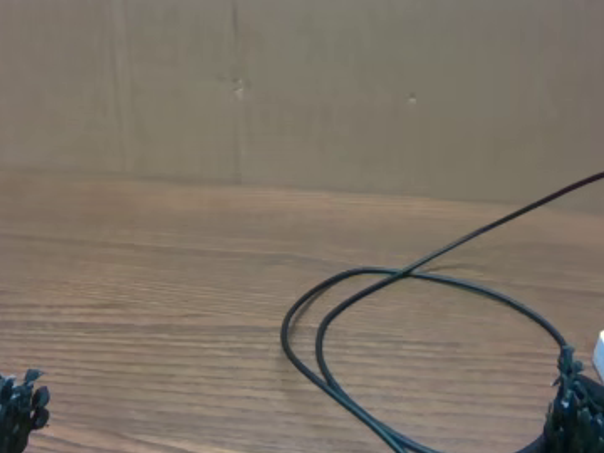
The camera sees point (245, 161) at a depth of 0.636 m.
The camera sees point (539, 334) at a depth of 0.406 m.
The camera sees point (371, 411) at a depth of 0.340 m.
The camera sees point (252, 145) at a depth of 0.625 m.
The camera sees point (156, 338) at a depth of 0.400 m.
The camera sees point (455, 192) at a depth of 0.611 m.
